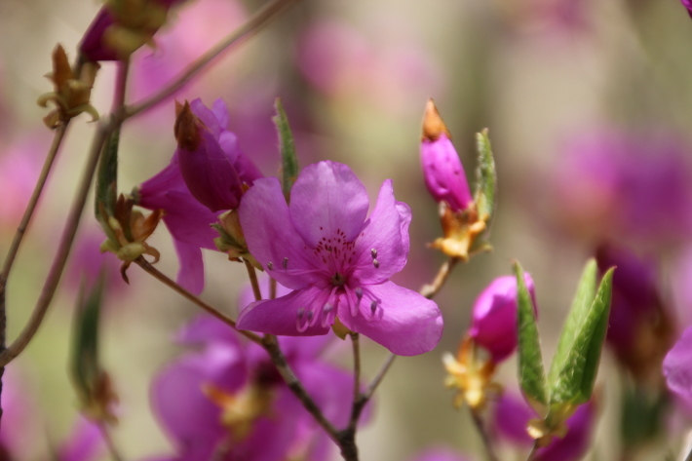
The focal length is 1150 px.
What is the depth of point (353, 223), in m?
0.186
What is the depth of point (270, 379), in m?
0.238
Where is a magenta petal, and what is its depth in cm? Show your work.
Pixel: (275, 236)
Edge pixels: (251, 187), (300, 287)
Size in pixels = sqrt((300 - 251)^2 + (287 - 187)^2) = 111 px
Real size: about 1.7 cm
Depth = focal length * real size / size in pixels = 1150 * 1.7 / 111 = 17.6 cm
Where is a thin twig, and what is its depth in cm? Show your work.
Pixel: (193, 298)
Edge pixels: (135, 259), (260, 343)
Size in pixels = sqrt((260 - 135)^2 + (343 - 259)^2) = 151 px
Real size: about 2.4 cm
Depth = focal length * real size / size in pixels = 1150 * 2.4 / 151 = 18.3 cm
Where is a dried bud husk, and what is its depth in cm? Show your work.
Pixel: (131, 233)
Edge pixels: (128, 282), (132, 199)
Size in pixels = sqrt((132 - 128)^2 + (282 - 199)^2) = 83 px
Real size: about 1.3 cm
Depth = focal length * real size / size in pixels = 1150 * 1.3 / 83 = 18.0 cm
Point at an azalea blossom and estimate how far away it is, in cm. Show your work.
Pixel: (335, 260)
Edge pixels: (255, 184), (429, 350)
Size in pixels = sqrt((429 - 255)^2 + (350 - 184)^2) = 240 px
Real size: about 3.8 cm
Depth = focal length * real size / size in pixels = 1150 * 3.8 / 240 = 18.2 cm
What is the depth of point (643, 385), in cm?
24.6
